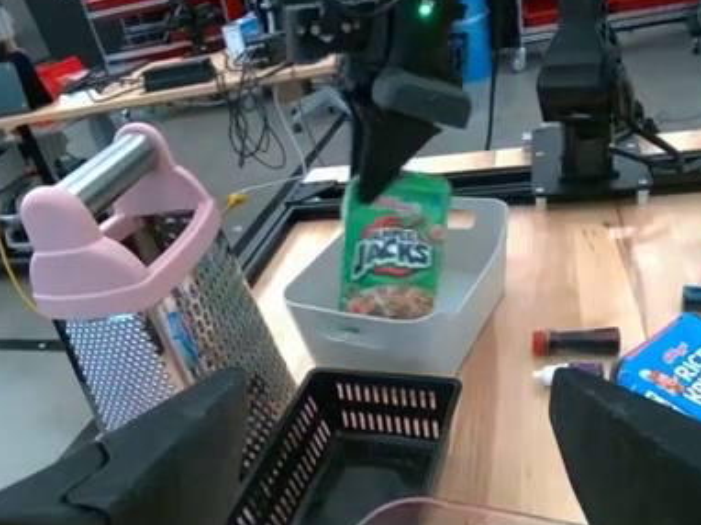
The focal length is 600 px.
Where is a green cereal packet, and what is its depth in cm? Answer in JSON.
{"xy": [397, 245], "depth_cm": 44.4}
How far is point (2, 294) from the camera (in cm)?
281.0
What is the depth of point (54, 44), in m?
4.845
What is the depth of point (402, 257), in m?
0.446
